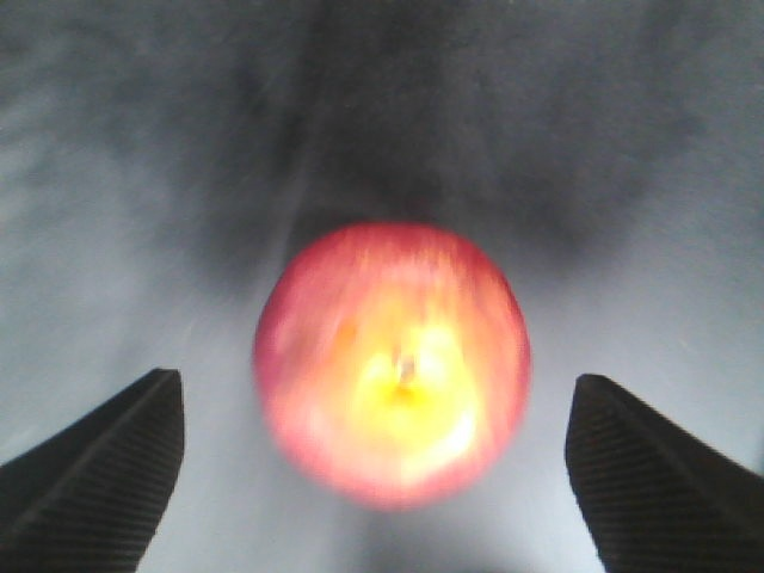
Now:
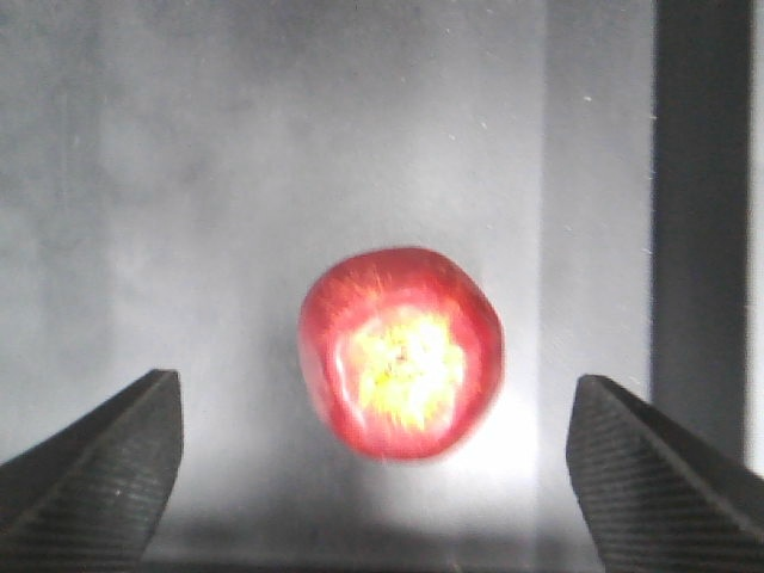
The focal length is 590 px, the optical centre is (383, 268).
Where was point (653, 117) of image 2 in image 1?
out of view
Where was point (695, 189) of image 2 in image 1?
out of view
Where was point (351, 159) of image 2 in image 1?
[504, 486]
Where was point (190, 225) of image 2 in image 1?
[303, 508]
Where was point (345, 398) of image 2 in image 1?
moved
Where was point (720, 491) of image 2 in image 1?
on the gripper
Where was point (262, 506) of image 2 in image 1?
out of view
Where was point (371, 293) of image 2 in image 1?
moved
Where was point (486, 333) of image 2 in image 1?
moved
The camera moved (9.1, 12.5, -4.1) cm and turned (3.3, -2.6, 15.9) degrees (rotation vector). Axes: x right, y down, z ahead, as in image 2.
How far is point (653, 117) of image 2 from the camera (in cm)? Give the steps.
In image 1: out of view, so can't triangulate
Depth by eye: about 25.2 cm
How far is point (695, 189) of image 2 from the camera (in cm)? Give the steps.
In image 1: out of view, so can't triangulate
Depth by eye: about 23.0 cm
